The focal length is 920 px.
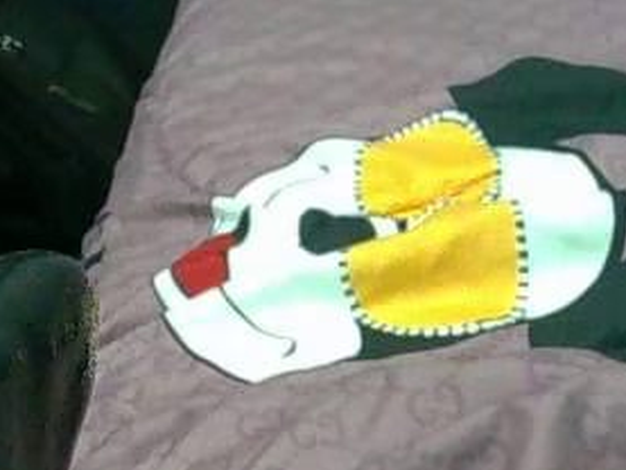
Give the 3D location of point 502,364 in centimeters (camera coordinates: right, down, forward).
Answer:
(5.4, 3.7, 26.4)

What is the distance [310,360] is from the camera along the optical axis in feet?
1.06

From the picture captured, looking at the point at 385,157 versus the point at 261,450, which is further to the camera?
the point at 385,157

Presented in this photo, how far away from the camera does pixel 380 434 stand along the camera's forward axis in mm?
260

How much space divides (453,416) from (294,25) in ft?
1.25

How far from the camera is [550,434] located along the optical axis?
0.21 metres

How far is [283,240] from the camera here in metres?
0.39

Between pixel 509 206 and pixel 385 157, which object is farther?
pixel 385 157

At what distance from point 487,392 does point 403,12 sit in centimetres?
35.5

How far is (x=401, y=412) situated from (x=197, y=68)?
355 mm

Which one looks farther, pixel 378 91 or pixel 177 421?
pixel 378 91

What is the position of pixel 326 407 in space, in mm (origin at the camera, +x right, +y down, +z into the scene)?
(4, 52, 279)

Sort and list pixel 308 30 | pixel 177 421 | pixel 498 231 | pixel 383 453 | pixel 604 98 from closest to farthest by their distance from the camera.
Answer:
1. pixel 383 453
2. pixel 177 421
3. pixel 498 231
4. pixel 604 98
5. pixel 308 30

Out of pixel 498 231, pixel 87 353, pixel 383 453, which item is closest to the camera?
pixel 87 353

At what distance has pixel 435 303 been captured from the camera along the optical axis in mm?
336

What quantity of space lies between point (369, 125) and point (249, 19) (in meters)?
0.20

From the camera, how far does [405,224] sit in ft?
1.27

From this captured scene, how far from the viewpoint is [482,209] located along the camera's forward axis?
35.4cm

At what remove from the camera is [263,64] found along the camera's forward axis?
0.55 metres

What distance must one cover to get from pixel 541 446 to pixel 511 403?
0.044 ft

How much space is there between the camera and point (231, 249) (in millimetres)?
392

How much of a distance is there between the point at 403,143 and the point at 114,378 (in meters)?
0.18

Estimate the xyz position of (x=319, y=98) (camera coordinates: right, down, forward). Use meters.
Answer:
(0.003, -0.073, 0.495)
